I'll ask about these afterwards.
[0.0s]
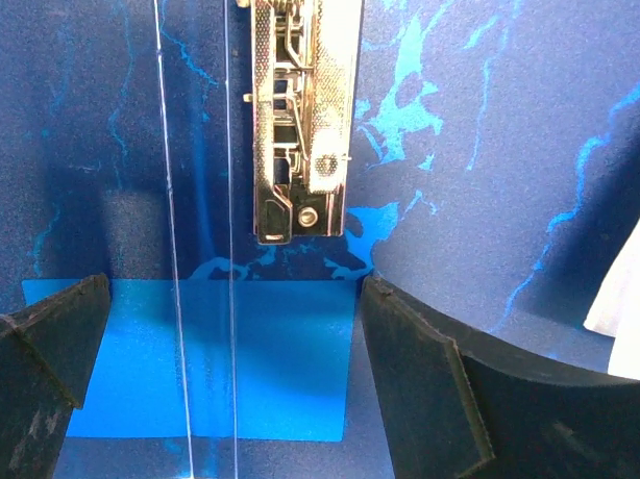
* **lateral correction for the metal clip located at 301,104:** Right.
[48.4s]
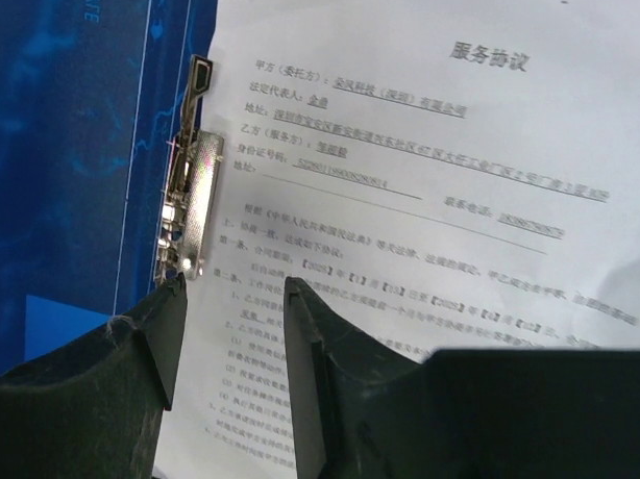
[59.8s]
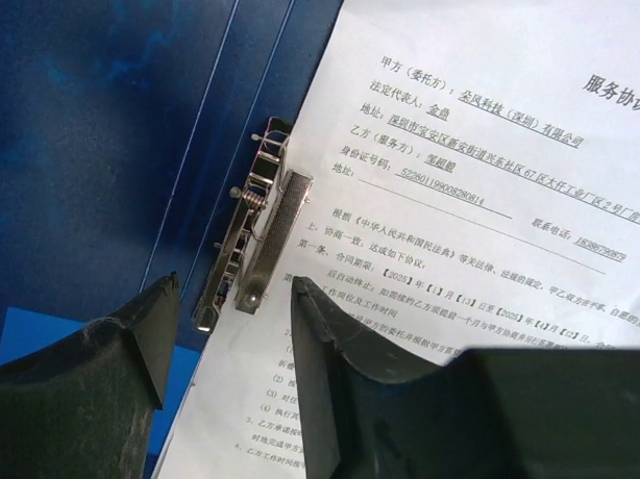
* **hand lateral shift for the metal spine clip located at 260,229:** Right 1.1 centimetres.
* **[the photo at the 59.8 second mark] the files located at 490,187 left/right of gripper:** Right.
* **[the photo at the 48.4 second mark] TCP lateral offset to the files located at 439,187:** Right 8.6 centimetres.
